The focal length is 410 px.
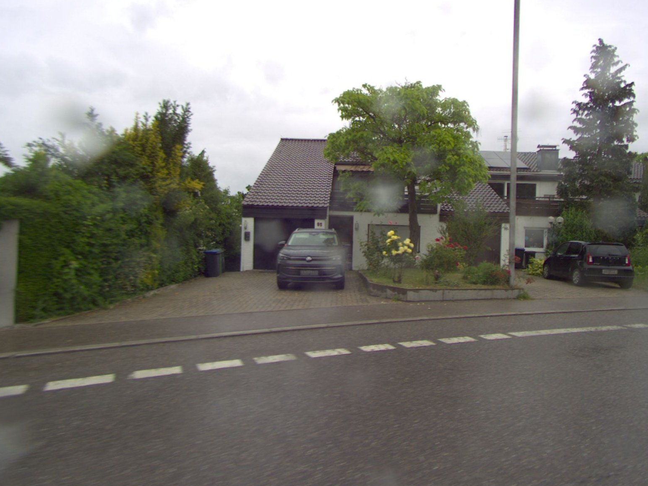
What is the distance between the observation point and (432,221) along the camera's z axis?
19.3 m

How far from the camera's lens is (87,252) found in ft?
25.9

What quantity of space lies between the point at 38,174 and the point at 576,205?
2080cm

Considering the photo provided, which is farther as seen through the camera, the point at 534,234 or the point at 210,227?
the point at 534,234

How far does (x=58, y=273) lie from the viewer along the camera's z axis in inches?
282

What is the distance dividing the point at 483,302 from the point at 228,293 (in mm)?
5717

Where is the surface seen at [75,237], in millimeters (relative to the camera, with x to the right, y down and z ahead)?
(-4537, -94, 7578)

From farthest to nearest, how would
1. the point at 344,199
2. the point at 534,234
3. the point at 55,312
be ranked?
the point at 534,234 → the point at 344,199 → the point at 55,312

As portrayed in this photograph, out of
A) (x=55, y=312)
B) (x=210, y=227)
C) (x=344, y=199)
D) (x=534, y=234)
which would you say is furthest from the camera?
(x=534, y=234)

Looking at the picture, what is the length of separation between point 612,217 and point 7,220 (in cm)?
2218

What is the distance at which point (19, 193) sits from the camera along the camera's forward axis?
659 centimetres

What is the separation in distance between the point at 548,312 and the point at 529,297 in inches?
59.5

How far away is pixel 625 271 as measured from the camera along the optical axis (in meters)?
12.9

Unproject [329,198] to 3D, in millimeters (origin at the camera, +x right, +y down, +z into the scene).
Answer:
(250, -2032, 19437)

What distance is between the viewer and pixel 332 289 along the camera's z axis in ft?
33.5

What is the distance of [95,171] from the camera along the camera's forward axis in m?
9.10

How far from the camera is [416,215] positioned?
19.3 metres

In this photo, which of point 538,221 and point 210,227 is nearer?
point 210,227

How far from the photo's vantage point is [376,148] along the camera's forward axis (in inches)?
514

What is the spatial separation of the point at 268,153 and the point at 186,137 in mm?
11105

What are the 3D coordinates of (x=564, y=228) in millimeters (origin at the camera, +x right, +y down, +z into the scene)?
(11253, -655, 19157)

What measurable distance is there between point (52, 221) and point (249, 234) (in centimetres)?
976
